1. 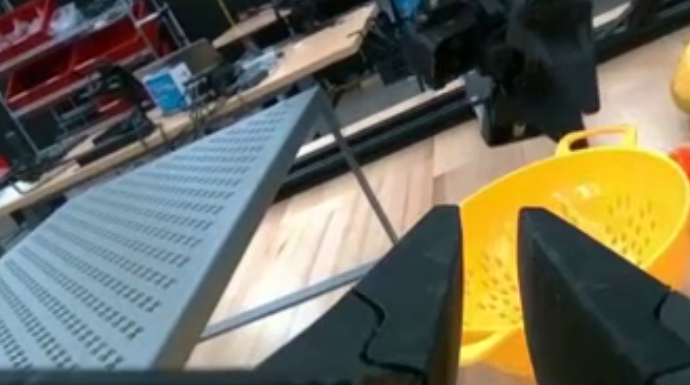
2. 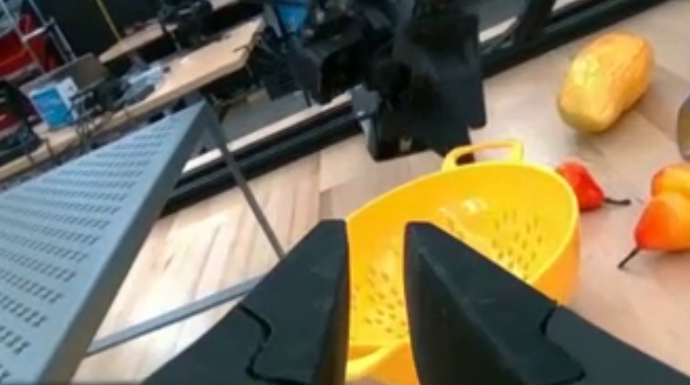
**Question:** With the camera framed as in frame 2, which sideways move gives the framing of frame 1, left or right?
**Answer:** left

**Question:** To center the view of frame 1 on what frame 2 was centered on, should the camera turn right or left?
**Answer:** right

